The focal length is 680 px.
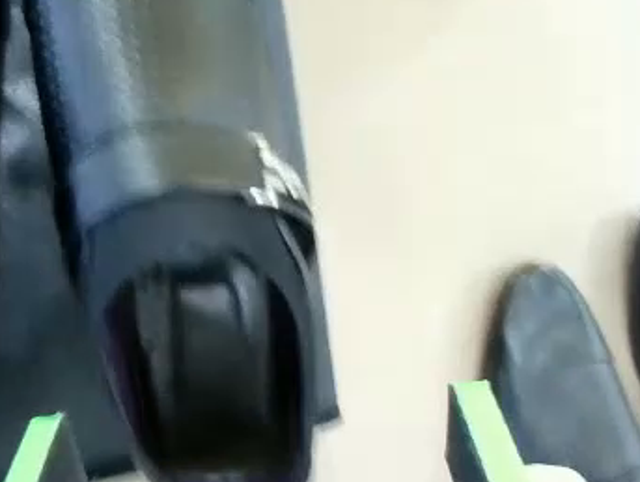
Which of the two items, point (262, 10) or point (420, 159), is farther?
point (420, 159)

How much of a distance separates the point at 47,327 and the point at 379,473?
21.5cm

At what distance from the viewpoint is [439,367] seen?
396 millimetres

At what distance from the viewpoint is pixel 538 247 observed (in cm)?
42.4

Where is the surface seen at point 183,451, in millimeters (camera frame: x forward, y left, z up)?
(206, 42, -67)

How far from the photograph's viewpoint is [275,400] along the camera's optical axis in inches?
8.33

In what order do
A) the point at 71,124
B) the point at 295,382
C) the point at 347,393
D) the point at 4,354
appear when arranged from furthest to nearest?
the point at 347,393 > the point at 4,354 > the point at 295,382 > the point at 71,124

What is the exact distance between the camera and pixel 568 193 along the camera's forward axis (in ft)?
1.426

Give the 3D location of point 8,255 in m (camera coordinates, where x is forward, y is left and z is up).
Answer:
(0.249, 0.123, -0.006)

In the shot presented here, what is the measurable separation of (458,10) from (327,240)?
0.178 m

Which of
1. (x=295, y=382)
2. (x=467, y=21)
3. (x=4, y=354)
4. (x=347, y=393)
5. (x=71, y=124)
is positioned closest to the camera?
(x=71, y=124)

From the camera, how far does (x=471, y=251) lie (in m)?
0.408

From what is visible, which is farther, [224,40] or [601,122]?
[601,122]

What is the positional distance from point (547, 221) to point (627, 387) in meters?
0.135

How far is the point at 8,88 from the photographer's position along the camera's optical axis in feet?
0.782

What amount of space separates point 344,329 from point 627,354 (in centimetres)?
21.5

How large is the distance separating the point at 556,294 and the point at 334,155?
15.6cm

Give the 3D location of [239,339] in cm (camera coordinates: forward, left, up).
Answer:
(20.2, 2.4, -3.0)

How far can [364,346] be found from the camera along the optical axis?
383mm

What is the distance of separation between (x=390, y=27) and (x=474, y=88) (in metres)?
0.066

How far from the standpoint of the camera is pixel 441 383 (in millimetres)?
396

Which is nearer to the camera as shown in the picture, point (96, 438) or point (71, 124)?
point (71, 124)

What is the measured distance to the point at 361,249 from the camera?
387 millimetres
